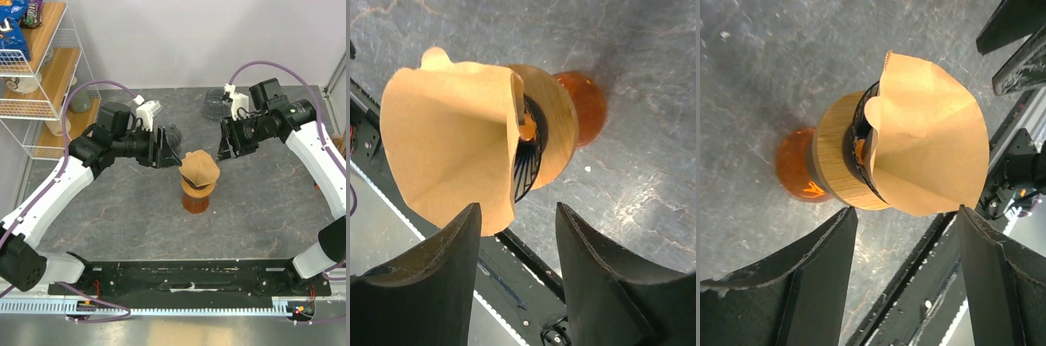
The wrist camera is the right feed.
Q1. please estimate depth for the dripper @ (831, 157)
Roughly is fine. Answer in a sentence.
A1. It's 0.24 metres away.

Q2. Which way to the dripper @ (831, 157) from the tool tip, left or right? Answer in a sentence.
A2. That's left.

